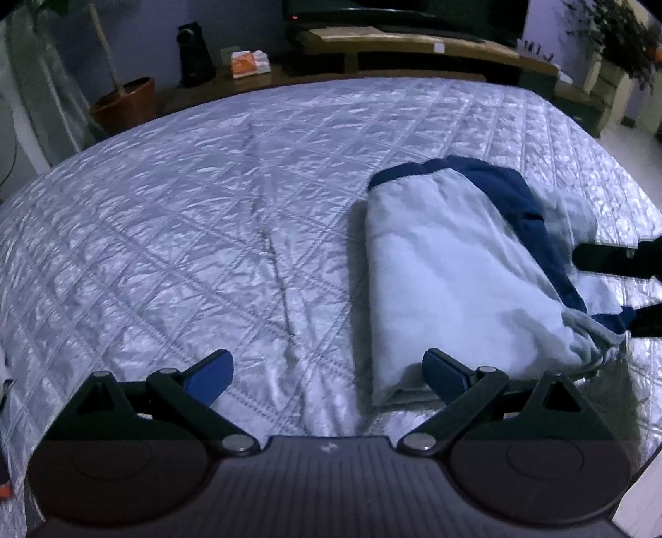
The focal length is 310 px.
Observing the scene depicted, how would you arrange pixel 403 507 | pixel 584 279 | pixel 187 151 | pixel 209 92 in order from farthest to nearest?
pixel 209 92 > pixel 187 151 > pixel 584 279 > pixel 403 507

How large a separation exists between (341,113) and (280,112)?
0.086 metres

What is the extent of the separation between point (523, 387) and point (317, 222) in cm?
19.7

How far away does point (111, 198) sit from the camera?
273 mm

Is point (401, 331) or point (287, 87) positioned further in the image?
point (287, 87)

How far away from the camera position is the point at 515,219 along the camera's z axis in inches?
7.60

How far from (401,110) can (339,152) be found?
0.487 ft

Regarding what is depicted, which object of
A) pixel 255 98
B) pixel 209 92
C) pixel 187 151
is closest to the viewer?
pixel 187 151

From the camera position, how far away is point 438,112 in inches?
14.70

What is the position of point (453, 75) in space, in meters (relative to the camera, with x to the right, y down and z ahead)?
(0.428, -0.681, 0.782)

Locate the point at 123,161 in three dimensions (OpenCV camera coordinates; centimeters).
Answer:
(-27.2, -15.9, 32.2)

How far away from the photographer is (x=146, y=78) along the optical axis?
690 millimetres

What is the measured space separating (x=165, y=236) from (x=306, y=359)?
0.538ft

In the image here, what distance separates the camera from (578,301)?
0.162 meters

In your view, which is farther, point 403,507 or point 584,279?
point 584,279

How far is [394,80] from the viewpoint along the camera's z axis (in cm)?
44.3

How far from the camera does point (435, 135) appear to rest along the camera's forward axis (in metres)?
0.333

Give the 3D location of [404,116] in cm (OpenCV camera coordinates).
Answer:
(10.7, -22.0, 36.1)

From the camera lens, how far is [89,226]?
24.8 cm

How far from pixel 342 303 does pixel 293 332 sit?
3.6 centimetres

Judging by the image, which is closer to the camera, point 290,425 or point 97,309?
point 290,425

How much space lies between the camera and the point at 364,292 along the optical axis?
19.9cm

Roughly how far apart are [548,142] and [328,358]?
17.52 inches
